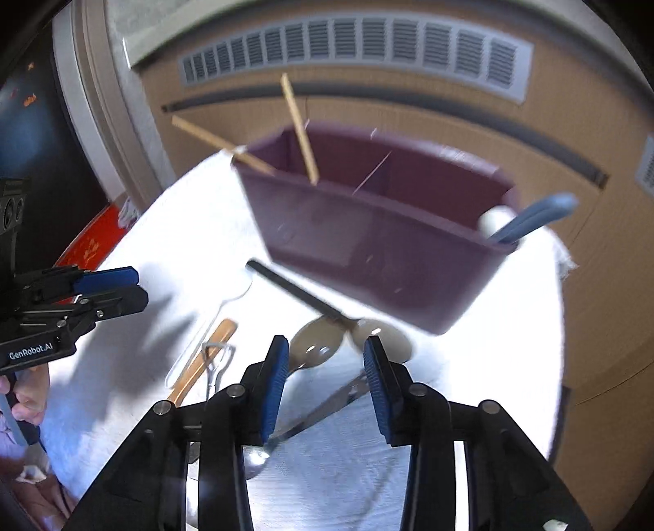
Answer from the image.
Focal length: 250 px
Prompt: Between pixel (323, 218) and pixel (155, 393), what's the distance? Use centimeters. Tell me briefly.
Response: About 19.5 centimetres apart.

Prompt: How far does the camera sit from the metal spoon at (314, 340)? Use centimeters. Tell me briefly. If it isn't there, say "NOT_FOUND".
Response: Looks like 18.4 centimetres.

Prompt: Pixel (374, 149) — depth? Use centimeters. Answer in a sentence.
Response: It's 17.1 centimetres away.

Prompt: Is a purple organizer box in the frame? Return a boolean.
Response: true

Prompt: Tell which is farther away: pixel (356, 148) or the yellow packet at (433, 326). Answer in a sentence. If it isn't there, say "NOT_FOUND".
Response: NOT_FOUND

